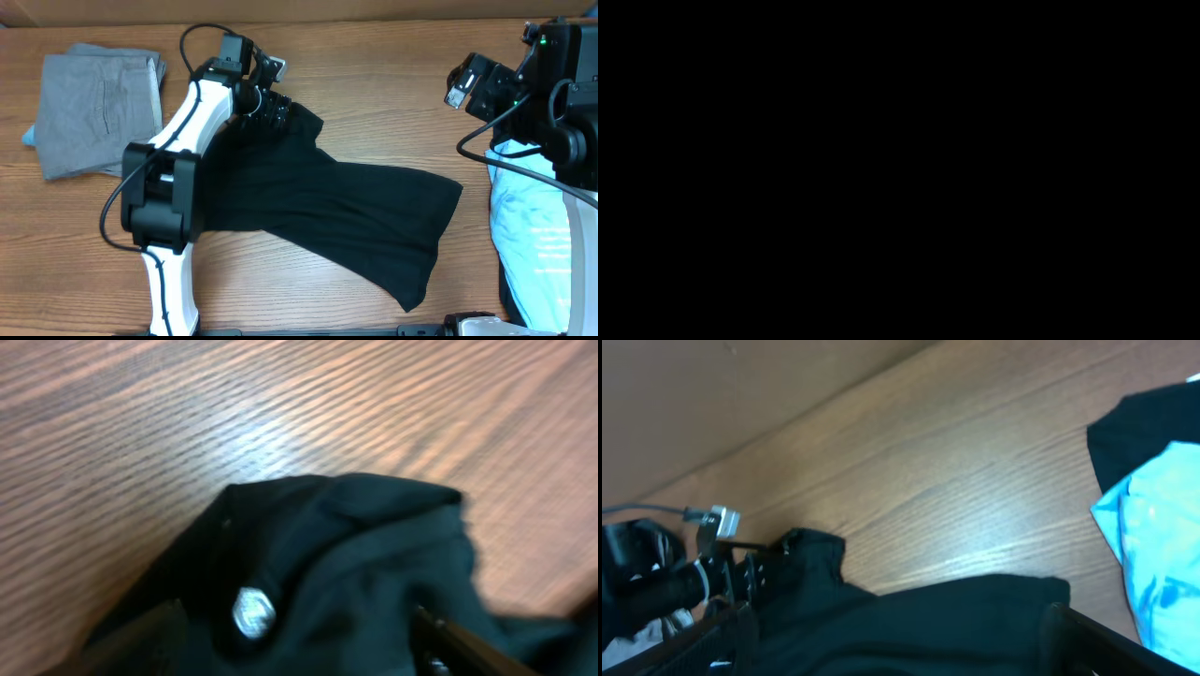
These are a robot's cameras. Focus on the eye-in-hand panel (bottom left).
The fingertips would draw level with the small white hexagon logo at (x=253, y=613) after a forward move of 0.025 meters.
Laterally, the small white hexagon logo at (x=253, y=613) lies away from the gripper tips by 0.019 meters left.
